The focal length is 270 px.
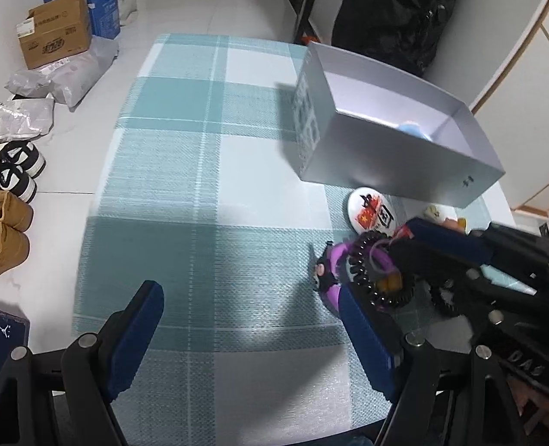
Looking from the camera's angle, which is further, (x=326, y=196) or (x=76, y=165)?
(x=76, y=165)

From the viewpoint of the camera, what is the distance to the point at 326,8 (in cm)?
93.0

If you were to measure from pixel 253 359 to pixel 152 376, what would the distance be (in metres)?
0.05

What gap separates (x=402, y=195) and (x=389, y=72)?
0.365 feet

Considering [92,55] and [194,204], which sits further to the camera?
[92,55]

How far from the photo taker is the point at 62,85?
0.57 meters

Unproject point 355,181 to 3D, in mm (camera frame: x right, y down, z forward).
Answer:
(59, -29, 185)

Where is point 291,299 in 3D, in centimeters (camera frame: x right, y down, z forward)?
(1.0, 4.3, 14.4)

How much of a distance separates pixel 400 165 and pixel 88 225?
205 mm

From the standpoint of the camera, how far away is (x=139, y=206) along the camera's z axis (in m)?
0.14

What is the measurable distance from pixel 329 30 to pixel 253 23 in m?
0.49

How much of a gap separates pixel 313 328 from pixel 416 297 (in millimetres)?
82

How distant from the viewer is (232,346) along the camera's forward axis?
124mm

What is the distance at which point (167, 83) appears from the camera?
200mm

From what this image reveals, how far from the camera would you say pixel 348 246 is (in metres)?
0.16

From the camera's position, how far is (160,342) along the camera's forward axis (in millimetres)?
116

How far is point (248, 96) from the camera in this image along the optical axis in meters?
0.21

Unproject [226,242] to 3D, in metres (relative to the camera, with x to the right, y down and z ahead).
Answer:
(-0.027, 0.011, 0.150)

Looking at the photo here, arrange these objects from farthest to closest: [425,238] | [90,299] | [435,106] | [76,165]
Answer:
[76,165]
[435,106]
[425,238]
[90,299]

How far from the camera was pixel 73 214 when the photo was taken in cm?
52.9

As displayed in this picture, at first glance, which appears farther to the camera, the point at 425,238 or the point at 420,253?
the point at 425,238

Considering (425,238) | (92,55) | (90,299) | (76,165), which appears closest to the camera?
(90,299)

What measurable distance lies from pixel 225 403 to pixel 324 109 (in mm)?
169
